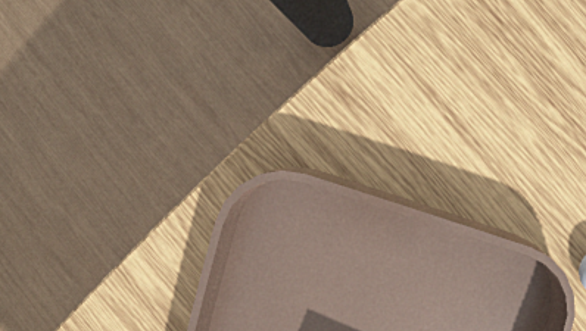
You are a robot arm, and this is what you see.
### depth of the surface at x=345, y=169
38.1 centimeters.

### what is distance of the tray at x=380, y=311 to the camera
38.0 centimeters.

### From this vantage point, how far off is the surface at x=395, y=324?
37.8 centimeters.

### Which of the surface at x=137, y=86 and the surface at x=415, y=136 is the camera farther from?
The surface at x=137, y=86.

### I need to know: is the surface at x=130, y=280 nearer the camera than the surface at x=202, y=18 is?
Yes.

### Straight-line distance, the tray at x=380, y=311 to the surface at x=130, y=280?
17.6 centimeters.

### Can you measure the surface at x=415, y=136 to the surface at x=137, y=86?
80.9 centimeters.

